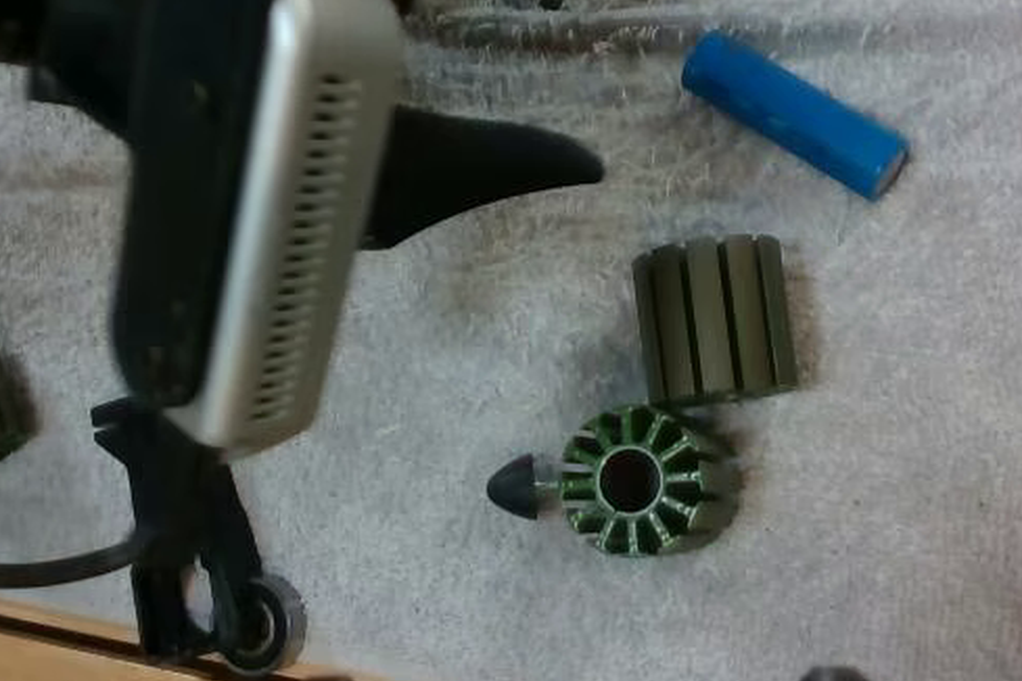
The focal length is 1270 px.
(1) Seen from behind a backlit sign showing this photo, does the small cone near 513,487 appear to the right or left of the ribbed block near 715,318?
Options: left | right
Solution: right
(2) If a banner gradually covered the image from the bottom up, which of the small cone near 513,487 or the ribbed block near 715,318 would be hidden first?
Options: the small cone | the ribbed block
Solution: the small cone
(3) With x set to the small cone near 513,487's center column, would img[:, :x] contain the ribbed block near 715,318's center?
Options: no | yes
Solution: no
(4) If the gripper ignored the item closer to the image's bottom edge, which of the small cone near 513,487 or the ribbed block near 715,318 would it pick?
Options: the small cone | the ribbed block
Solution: the ribbed block
